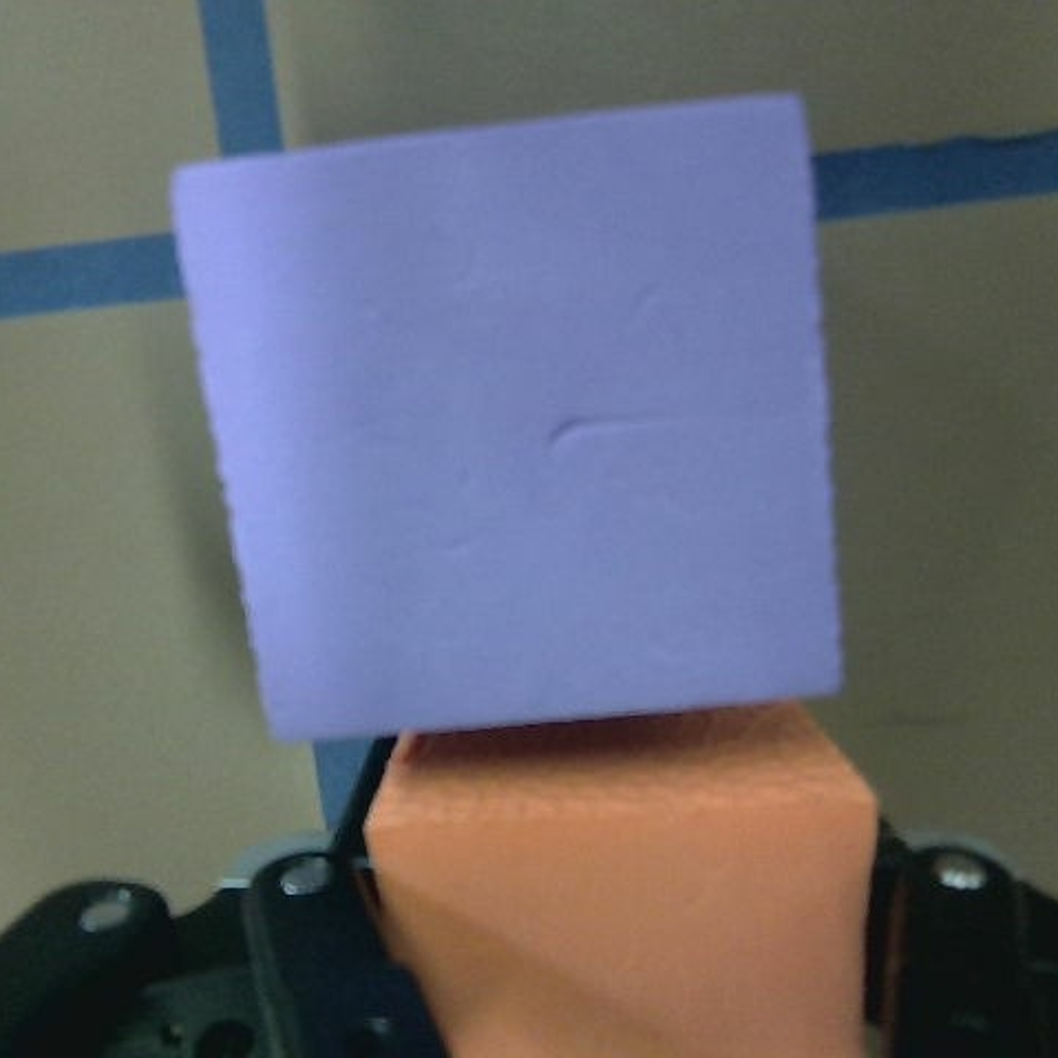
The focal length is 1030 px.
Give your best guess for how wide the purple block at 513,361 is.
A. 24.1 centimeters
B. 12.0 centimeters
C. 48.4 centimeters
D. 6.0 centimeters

D.

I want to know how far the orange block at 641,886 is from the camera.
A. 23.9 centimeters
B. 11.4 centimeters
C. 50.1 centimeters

B.

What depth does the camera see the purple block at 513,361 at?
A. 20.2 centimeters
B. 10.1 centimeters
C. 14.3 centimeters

B.

